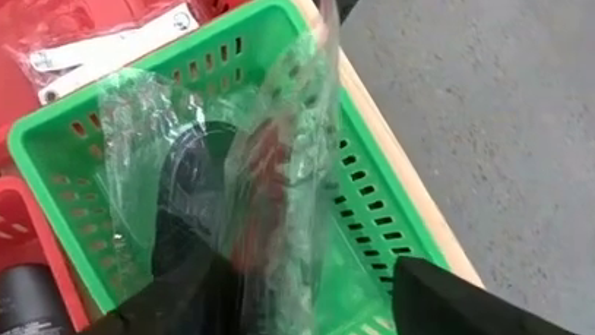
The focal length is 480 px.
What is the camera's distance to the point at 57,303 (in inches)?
7.18

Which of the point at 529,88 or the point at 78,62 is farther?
the point at 529,88

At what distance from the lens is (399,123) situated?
118.9 centimetres

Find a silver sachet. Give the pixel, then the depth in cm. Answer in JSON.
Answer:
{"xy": [107, 49], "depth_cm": 21.0}

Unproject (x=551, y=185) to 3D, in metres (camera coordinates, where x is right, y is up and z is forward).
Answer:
(0.647, -0.046, 1.266)

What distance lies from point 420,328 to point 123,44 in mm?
179

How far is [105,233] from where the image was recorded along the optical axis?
0.183 metres

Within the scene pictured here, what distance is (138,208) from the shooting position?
0.553 ft

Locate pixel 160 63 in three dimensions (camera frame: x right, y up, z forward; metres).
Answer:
(-0.049, 0.037, 0.168)

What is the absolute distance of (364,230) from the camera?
0.702 ft

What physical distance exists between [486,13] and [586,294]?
763mm

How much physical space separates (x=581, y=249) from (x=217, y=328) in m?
1.384

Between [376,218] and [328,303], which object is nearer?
[376,218]

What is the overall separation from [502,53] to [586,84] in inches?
10.08

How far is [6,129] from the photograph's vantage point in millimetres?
154

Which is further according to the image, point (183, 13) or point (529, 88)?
point (529, 88)

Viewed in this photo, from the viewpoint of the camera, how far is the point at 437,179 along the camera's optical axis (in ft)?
3.907

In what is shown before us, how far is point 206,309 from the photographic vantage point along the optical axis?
9.0cm
